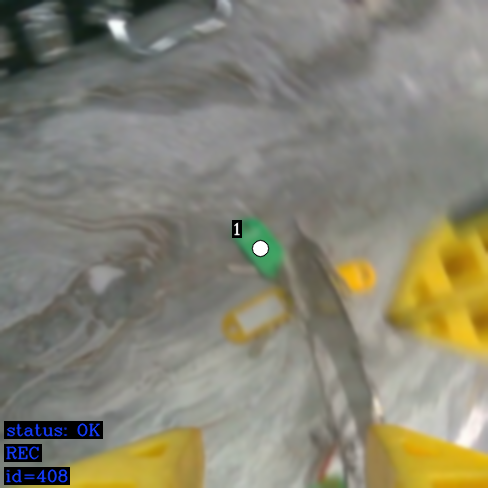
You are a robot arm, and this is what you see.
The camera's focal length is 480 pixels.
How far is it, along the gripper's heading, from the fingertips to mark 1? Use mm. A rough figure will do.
231 mm
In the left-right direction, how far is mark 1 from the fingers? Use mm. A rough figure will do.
14 mm left
